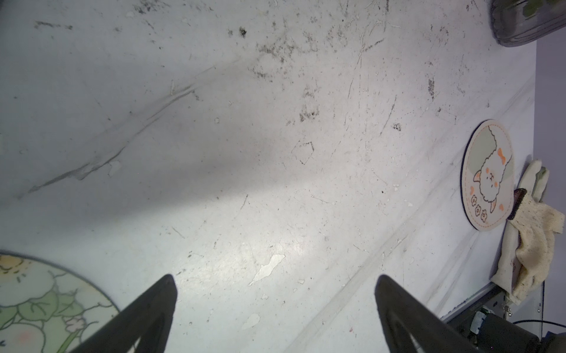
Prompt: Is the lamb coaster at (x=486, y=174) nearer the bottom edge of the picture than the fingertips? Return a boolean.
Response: False

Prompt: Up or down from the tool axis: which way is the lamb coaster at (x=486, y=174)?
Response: Down

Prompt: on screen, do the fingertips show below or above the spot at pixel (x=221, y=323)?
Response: Above

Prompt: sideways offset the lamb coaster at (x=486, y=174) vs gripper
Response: 0.348 m right

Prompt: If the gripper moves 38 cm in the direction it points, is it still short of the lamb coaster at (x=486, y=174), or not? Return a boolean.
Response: False

